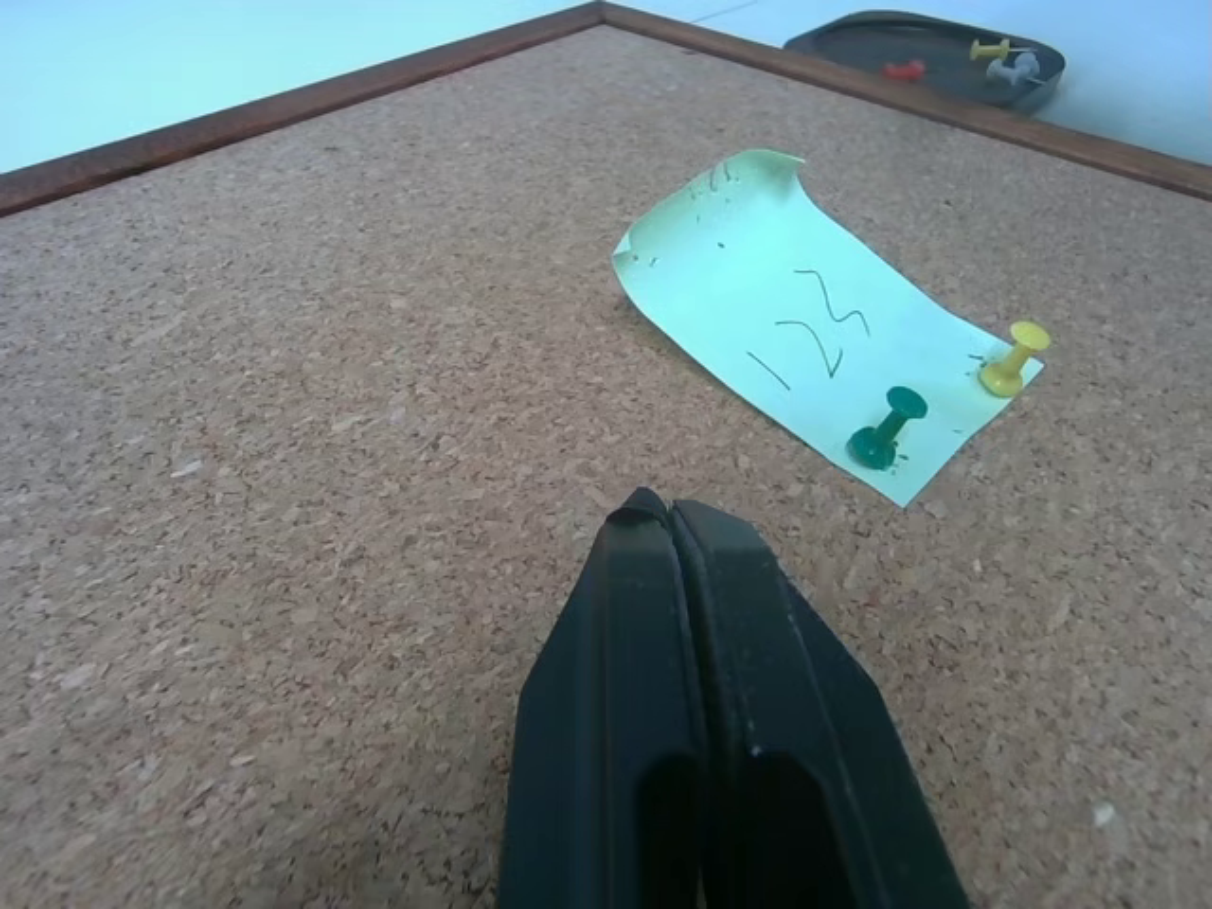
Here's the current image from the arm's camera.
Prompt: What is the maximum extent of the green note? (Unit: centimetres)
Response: 7.1

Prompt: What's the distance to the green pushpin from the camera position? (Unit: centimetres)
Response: 12.4

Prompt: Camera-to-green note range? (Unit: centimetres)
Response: 15.1

